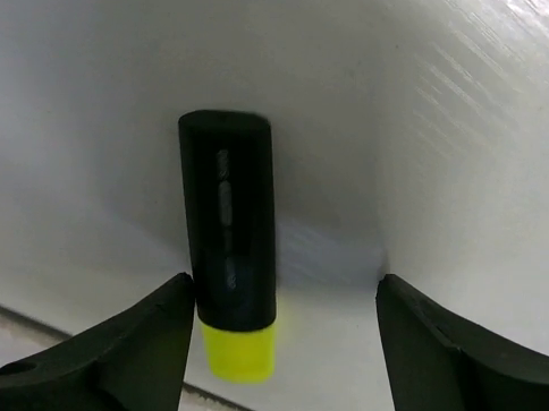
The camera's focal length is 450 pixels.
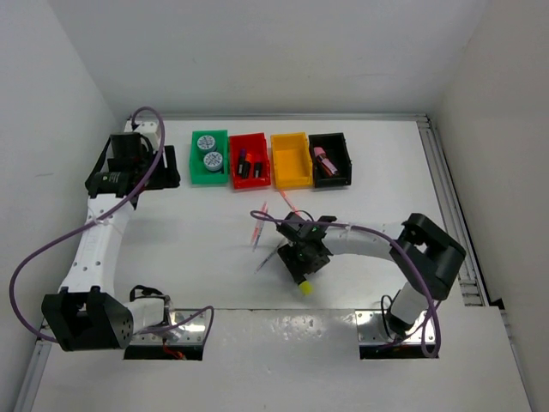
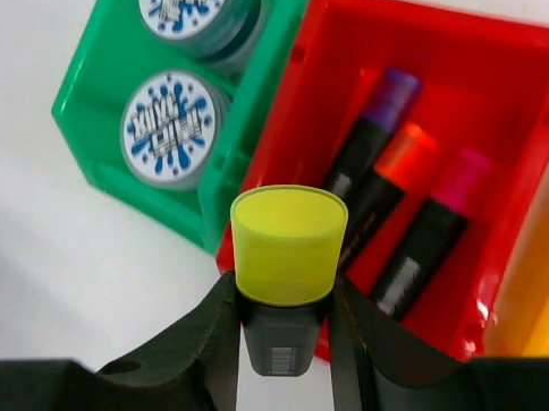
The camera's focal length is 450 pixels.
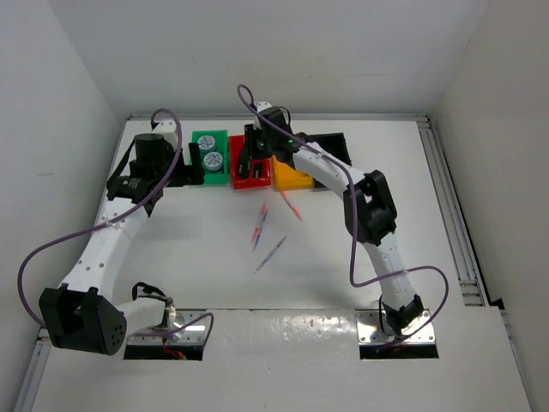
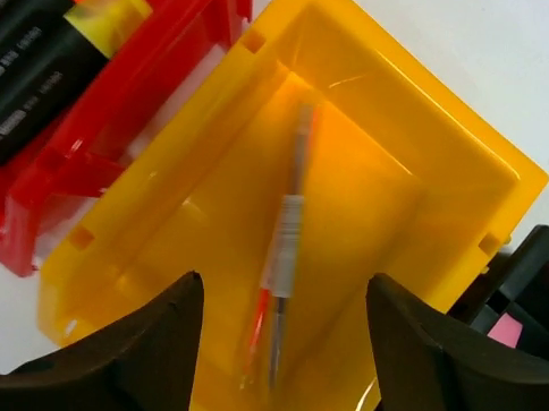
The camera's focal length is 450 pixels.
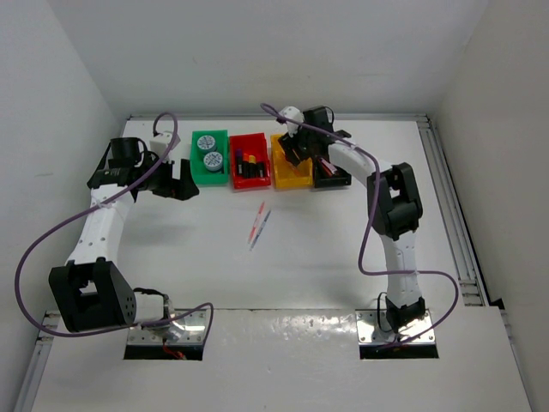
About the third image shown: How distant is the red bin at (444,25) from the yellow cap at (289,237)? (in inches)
about 5.4 inches
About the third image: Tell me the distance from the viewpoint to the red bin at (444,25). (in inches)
about 7.3 inches
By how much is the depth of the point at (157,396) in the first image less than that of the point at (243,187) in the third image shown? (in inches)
4.3 inches
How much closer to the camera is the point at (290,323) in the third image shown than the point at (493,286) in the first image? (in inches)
0.8 inches
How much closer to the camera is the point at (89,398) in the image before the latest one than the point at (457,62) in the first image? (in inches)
1.5 inches
